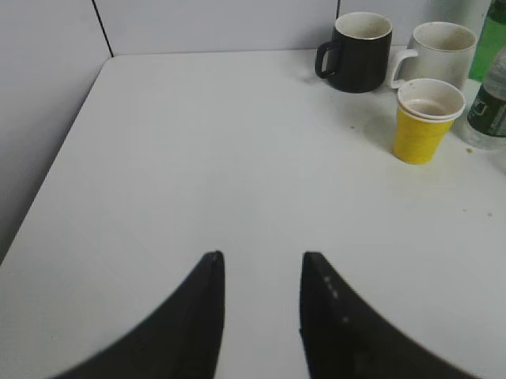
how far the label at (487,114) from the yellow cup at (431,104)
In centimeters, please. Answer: Approximately 6.7 cm.
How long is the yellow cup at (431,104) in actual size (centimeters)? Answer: About 9.9 cm.
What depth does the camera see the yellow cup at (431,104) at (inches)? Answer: 18.2 in from the camera.
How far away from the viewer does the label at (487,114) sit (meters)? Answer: I'd say 0.464 m.
